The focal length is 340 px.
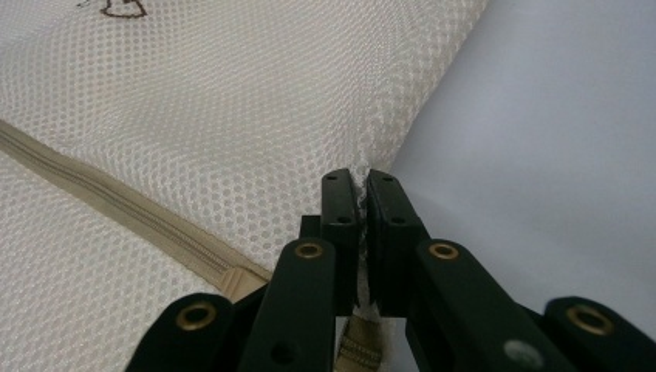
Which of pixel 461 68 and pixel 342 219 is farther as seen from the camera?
pixel 461 68

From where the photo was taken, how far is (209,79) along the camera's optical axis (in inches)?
6.88

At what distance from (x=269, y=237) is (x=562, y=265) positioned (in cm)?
9.5

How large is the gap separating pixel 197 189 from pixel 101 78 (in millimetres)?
106

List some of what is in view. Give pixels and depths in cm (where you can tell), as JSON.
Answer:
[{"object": "zipper", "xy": [116, 206], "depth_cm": 14.2}, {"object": "mesh bag", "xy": [192, 101]}]

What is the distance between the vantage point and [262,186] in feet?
0.418

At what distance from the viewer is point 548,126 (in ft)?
0.418

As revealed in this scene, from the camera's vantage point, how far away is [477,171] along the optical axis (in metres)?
0.124

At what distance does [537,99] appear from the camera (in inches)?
5.24

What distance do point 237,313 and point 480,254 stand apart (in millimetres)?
84

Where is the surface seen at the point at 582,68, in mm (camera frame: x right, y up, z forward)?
(105, 48, 136)

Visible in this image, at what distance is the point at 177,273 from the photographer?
11.8 cm

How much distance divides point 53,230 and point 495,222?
178mm

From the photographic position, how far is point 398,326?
0.300 feet

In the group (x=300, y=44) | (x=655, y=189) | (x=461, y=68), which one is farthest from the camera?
(x=300, y=44)

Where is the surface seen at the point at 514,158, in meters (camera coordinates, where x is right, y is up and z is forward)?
(0.070, 0.010, 0.124)

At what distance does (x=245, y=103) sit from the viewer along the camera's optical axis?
0.539 feet

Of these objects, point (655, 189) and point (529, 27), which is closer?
point (655, 189)
